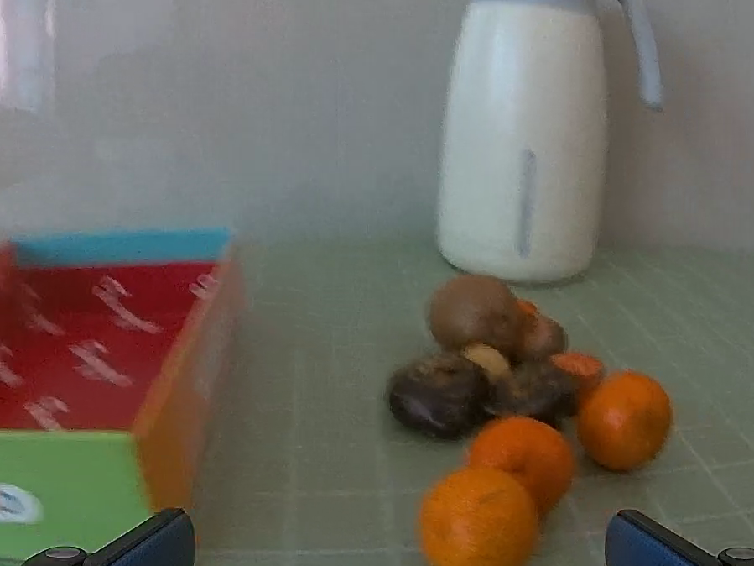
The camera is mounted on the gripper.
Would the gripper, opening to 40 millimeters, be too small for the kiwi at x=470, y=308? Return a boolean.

True

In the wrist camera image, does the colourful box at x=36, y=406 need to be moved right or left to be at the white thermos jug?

Right.

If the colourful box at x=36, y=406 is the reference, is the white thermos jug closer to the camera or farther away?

Farther.

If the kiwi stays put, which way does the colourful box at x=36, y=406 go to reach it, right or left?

Right.

